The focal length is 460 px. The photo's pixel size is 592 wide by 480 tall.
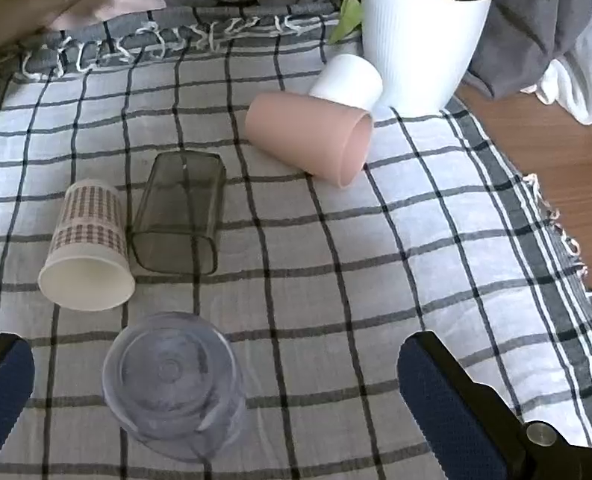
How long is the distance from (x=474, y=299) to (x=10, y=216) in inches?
17.23

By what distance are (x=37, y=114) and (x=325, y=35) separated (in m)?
0.385

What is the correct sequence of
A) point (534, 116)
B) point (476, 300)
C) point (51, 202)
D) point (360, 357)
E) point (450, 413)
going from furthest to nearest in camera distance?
point (534, 116) > point (51, 202) > point (476, 300) > point (360, 357) > point (450, 413)

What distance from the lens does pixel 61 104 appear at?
19.41 inches

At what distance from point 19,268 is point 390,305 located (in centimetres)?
32.4

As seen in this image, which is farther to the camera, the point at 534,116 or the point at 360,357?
the point at 534,116

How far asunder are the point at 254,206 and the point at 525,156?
316 mm

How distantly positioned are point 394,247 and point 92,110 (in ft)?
1.214

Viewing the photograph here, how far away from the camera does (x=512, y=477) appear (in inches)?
2.61

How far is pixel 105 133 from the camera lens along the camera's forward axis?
0.464 m

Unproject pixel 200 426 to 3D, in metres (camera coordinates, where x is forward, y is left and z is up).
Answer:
(0.193, 0.040, -0.085)

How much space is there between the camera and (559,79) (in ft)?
1.698

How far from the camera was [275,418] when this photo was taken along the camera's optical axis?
30.8 cm

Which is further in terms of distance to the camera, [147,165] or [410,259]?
[147,165]

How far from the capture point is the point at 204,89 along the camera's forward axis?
50.9 centimetres

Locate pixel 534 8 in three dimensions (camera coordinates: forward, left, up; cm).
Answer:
(42.8, -28.6, 25.2)

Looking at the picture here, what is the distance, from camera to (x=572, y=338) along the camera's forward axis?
34.6cm

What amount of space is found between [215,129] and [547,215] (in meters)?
0.360

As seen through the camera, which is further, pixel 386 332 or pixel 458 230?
pixel 458 230

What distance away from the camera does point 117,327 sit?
33.9 cm

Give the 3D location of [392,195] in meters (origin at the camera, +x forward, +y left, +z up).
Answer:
(0.429, -0.092, 0.041)

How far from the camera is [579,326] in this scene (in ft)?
1.155

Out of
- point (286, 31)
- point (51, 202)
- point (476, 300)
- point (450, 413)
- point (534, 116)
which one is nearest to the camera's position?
point (450, 413)
